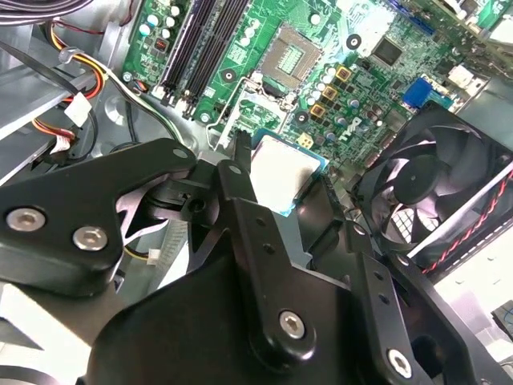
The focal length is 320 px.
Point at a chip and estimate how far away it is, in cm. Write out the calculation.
Pixel: (292, 55)
Opposite edges: (277, 81), (303, 37)
Size in the image = sqrt((303 - 277)^2 + (81 - 37)^2) = 51 px
Physical size: about 4.0 cm
Depth = focal length * physical size / size in the image = 320 * 4.0 / 51 = 25.1 cm
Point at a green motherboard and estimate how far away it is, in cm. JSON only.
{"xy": [319, 72], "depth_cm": 26.8}
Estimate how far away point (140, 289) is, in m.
0.242
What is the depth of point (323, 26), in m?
0.250
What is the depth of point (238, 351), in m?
0.060
